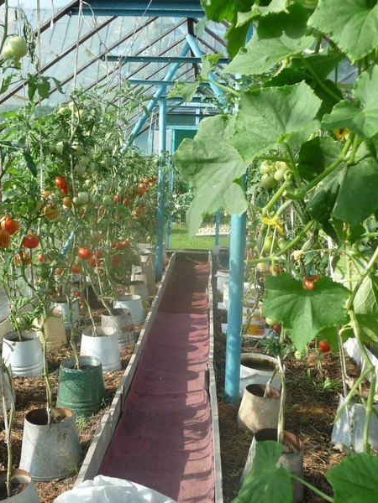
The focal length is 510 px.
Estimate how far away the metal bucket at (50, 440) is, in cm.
227.0
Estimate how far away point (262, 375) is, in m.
3.020
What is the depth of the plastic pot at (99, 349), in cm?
339.8
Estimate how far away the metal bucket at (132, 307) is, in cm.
460.9
